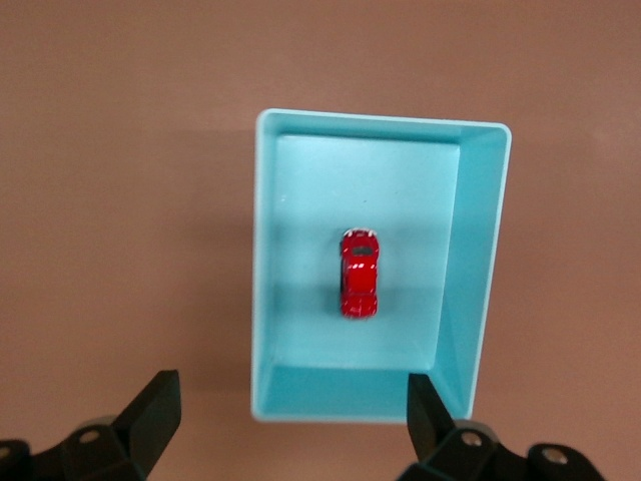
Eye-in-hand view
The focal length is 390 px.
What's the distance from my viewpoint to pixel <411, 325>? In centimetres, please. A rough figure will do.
51 cm

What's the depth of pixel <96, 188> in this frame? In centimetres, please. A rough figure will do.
46 cm

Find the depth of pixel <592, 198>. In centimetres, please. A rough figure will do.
49 cm

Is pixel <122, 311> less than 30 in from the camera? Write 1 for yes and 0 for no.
1

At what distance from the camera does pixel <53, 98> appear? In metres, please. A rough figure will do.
0.44 m

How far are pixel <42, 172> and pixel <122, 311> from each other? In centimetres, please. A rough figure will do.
19 cm

